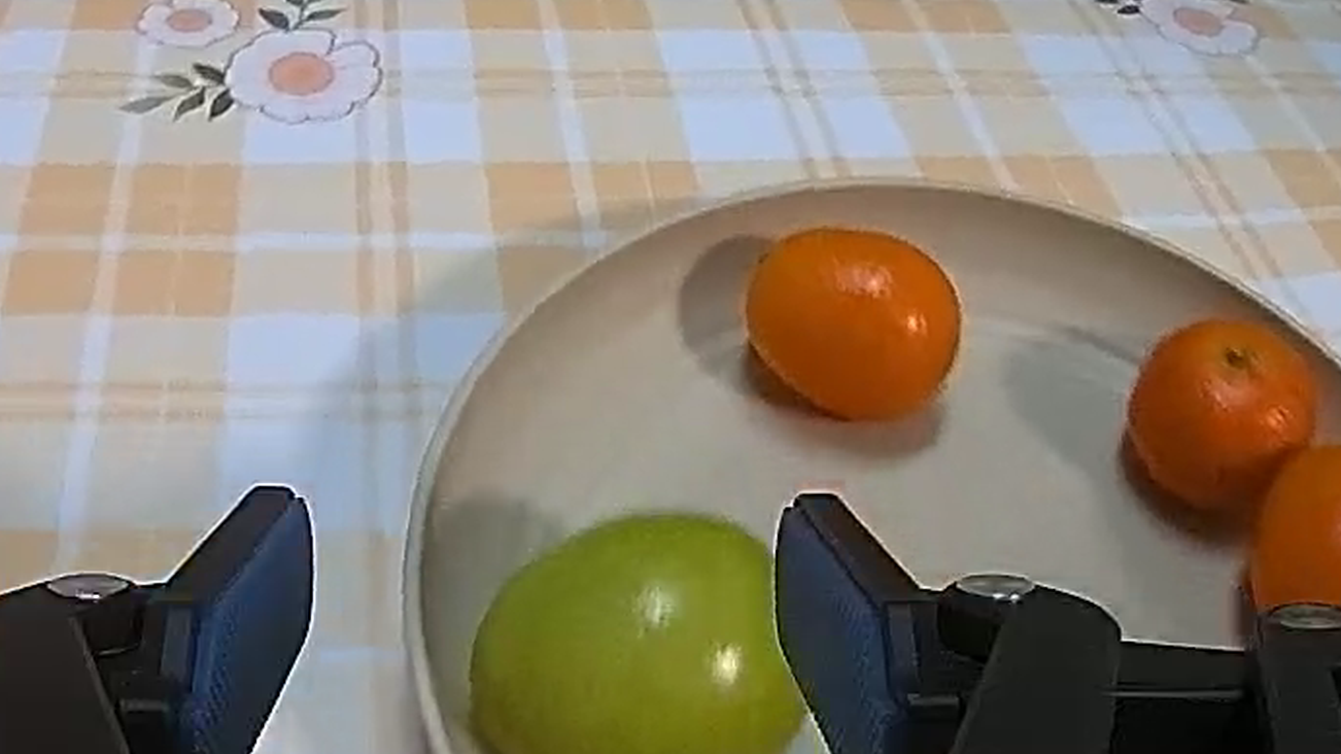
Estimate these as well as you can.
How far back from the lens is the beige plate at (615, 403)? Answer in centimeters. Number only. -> 26.5
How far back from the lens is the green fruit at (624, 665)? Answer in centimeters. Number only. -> 18.8
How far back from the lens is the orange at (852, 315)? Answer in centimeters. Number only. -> 26.0
